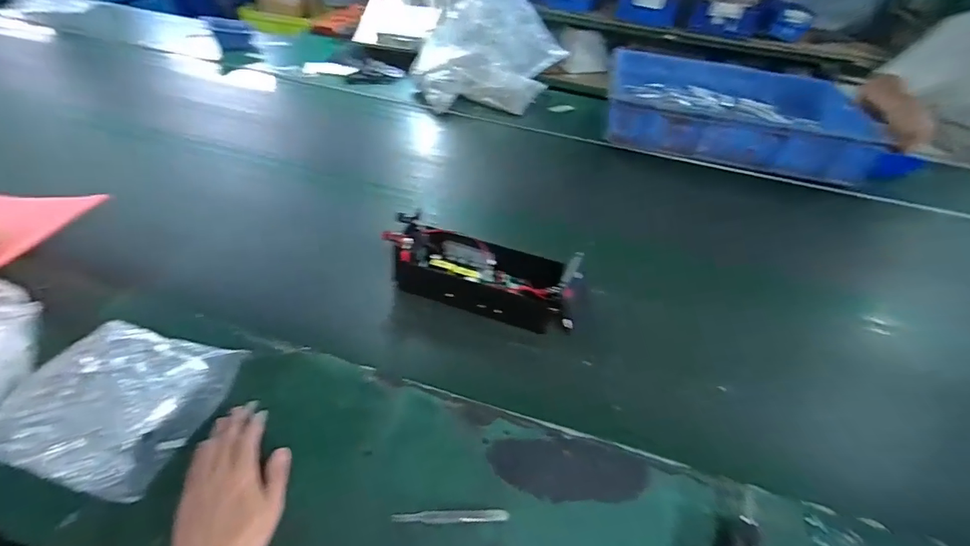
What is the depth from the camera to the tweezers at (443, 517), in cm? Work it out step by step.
Edges: (390, 519), (510, 514)
Real size across the line of sight ≈ 12.7 cm
Size in the image = √((510 - 390)² + (519 - 514)²) = 120 px
Focal length ≈ 460 px
Depth = focal length × real size / size in the image = 460 × 12.7 / 120 = 48.7 cm
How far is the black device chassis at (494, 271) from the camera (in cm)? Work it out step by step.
Edges: (382, 238), (575, 288)
Real size across the line of sight ≈ 31.6 cm
Size in the image = √((575 - 382)² + (288 - 238)²) = 199 px
Depth = focal length × real size / size in the image = 460 × 31.6 / 199 = 73.0 cm
